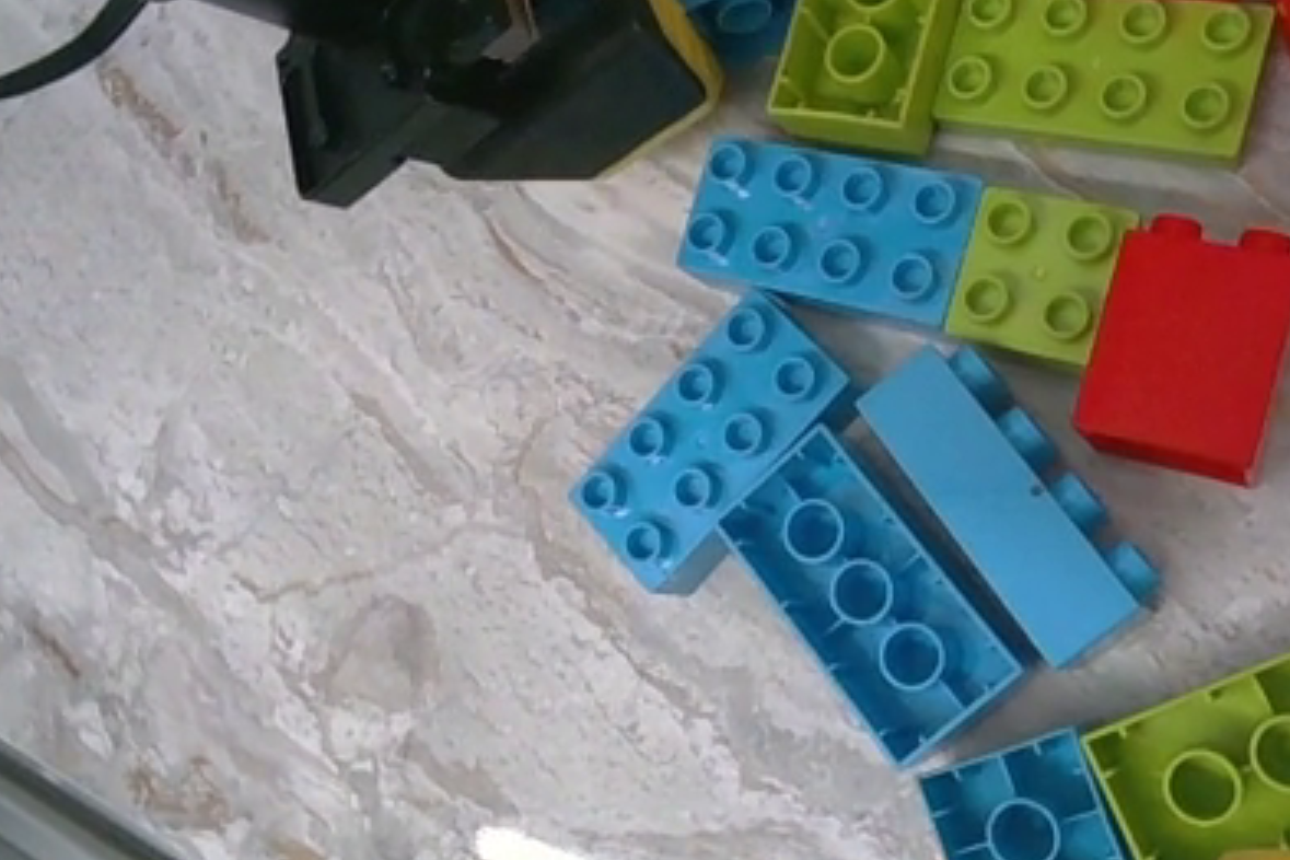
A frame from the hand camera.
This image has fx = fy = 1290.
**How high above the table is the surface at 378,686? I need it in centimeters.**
0.0 centimeters

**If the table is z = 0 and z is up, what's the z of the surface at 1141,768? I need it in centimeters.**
1.9 centimeters

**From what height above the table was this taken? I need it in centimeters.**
27.0 centimeters

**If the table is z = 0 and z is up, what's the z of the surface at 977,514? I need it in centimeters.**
3.2 centimeters

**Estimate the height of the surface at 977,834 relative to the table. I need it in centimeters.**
1.8 centimeters

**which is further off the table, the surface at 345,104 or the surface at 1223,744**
the surface at 345,104

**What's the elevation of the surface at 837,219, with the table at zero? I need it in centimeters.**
1.7 centimeters

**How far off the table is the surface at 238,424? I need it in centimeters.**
0.0 centimeters

